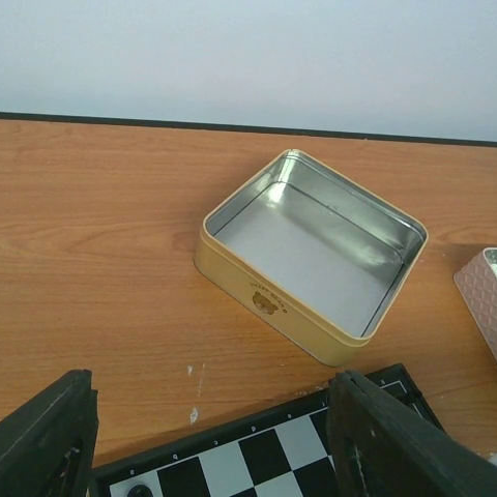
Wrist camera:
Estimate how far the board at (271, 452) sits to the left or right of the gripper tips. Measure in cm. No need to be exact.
4cm to the right
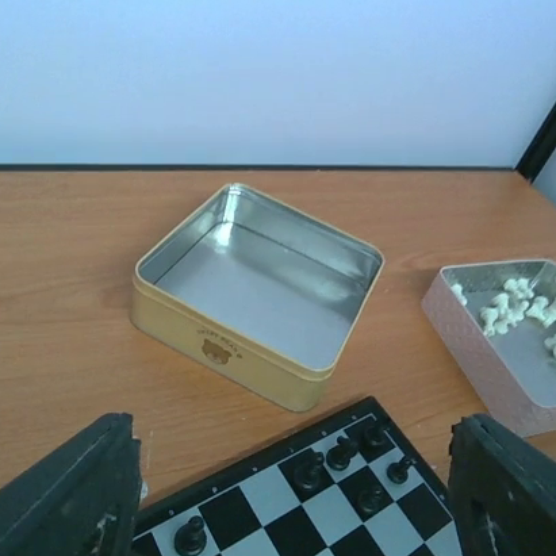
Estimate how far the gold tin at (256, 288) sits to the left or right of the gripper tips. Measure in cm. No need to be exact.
4cm to the left
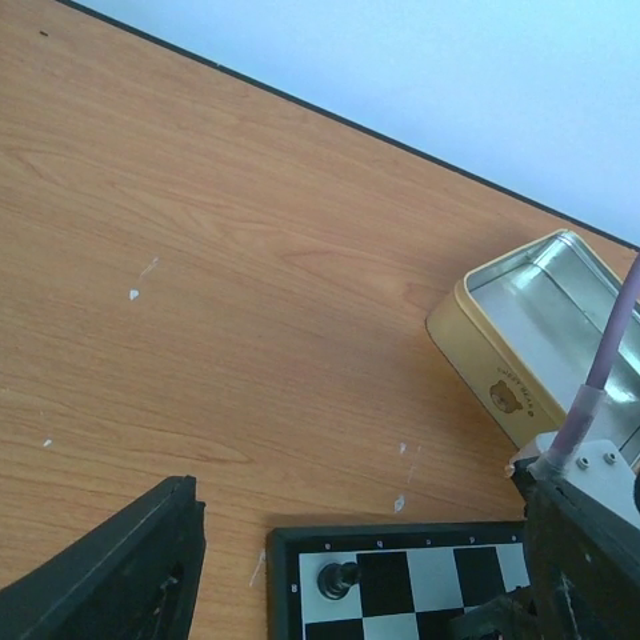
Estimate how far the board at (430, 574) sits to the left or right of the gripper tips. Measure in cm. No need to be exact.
4cm to the right
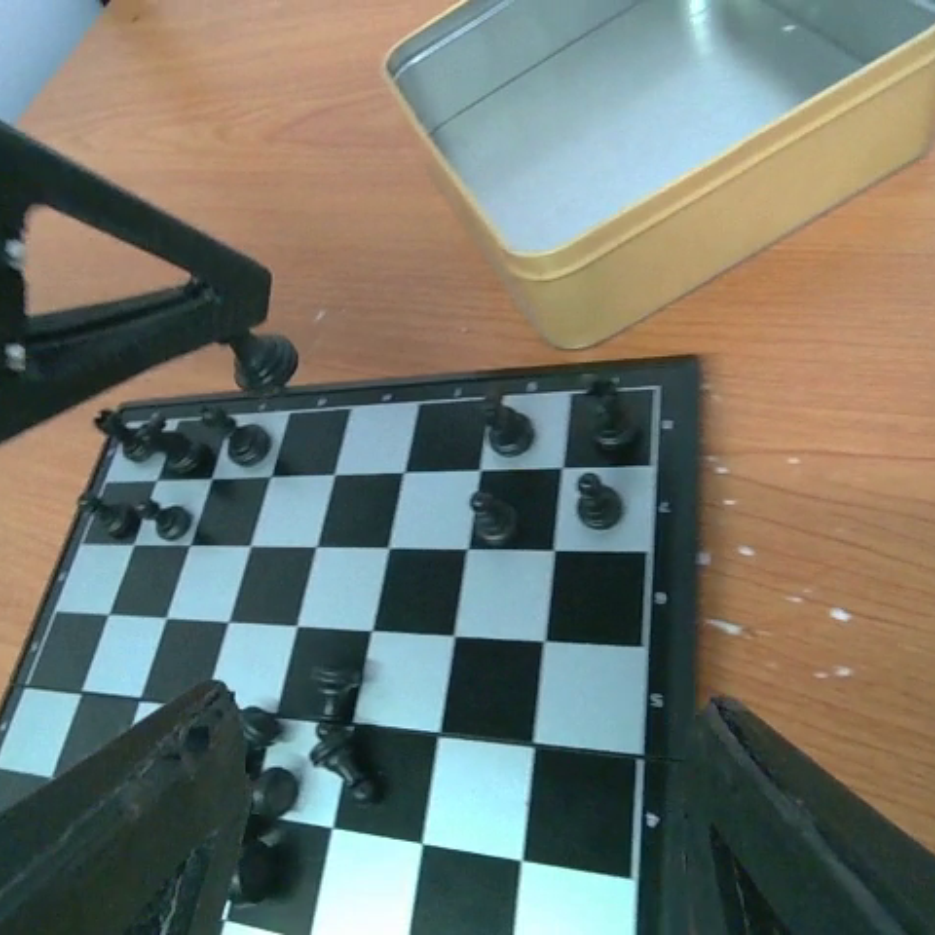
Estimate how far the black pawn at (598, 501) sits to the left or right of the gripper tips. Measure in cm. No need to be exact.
4cm to the right
